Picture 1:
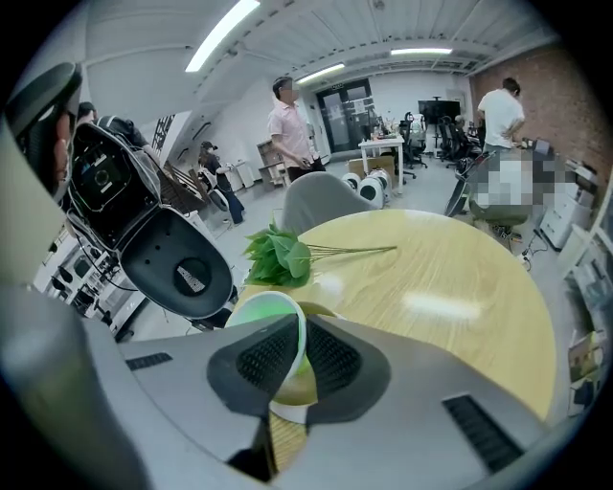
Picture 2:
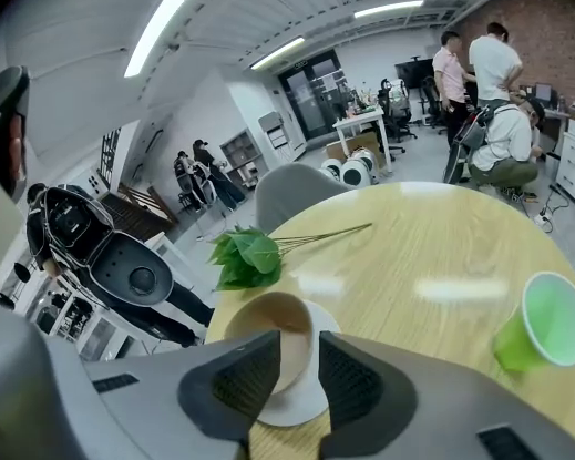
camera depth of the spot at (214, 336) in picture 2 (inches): 9.9
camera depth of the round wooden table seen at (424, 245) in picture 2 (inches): 7.9
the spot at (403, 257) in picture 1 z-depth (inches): 9.7
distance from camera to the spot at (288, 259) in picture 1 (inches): 8.4
